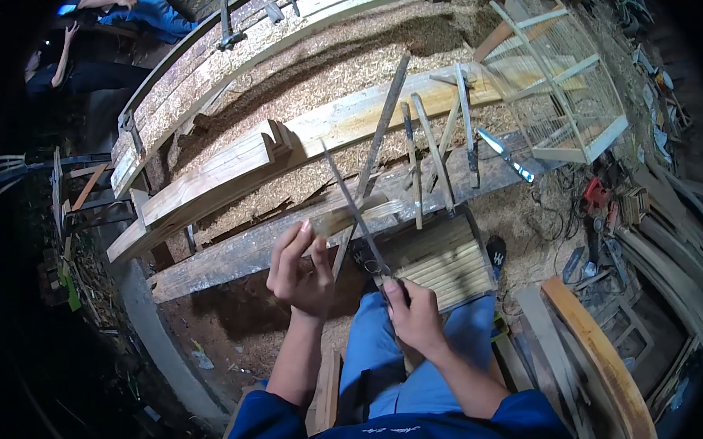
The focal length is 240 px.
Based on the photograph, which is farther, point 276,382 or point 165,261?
point 165,261

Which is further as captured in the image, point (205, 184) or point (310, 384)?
point (205, 184)

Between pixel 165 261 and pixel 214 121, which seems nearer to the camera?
pixel 165 261

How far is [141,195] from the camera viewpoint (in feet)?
2.851

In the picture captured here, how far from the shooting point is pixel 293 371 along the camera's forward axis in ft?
1.057

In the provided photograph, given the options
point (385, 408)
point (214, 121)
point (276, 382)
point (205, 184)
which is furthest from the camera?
point (214, 121)

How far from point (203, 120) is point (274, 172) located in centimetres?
75.1

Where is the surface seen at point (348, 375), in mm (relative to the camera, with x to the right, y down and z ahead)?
(-10, 419, 555)

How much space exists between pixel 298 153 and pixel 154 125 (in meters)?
0.703

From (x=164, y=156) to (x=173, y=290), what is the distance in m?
1.103

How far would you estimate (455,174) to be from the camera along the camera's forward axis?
1.748ft

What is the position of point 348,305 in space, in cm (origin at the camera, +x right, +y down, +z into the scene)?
(-1.6, 44.6, 120.5)

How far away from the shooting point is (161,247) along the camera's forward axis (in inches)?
37.12

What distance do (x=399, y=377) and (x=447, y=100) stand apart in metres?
0.692

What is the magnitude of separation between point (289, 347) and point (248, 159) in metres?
0.379

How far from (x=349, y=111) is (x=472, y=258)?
0.591 metres

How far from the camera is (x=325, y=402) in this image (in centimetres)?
103.3

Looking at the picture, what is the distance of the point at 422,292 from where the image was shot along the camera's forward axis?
320 mm

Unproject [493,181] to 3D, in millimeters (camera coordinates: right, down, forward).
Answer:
(348, -97, 518)

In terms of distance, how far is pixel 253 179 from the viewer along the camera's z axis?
0.619 metres

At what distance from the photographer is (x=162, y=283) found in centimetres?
80.1

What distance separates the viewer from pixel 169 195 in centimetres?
54.2

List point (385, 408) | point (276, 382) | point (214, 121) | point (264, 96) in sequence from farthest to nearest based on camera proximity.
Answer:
point (214, 121)
point (264, 96)
point (385, 408)
point (276, 382)
